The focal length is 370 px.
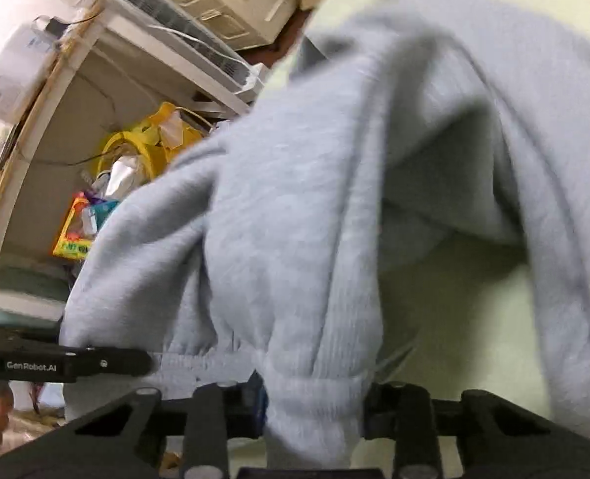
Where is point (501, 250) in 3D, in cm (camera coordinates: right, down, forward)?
(13.1, 0.4, 20.9)

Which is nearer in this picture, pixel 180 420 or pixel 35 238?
pixel 180 420

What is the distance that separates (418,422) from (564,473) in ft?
0.114

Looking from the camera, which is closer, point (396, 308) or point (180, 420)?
point (180, 420)

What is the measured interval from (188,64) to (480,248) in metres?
1.139

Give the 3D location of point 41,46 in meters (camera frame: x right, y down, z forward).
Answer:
(-0.702, -0.558, 0.737)

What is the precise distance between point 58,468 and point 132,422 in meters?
0.023

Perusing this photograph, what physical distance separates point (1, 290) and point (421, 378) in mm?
1213

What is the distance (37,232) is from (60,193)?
0.489ft

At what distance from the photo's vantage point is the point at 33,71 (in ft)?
2.426

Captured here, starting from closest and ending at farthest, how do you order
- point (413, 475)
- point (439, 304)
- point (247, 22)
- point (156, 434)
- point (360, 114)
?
point (413, 475)
point (156, 434)
point (360, 114)
point (439, 304)
point (247, 22)

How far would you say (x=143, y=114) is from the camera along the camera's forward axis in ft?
3.632

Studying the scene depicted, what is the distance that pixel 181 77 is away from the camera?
1.108m

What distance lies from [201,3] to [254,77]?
396 millimetres

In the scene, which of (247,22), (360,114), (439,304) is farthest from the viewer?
(247,22)

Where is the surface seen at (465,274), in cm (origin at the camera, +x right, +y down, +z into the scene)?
(11.0, 2.1, 22.0)

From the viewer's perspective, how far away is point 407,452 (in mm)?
57

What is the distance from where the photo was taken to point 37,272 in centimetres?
108.5

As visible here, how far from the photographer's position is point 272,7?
132.4cm

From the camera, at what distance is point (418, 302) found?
0.232 meters

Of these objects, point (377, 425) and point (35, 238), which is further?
point (35, 238)

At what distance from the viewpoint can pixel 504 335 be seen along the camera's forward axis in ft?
0.627

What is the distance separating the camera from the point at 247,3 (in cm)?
124.4
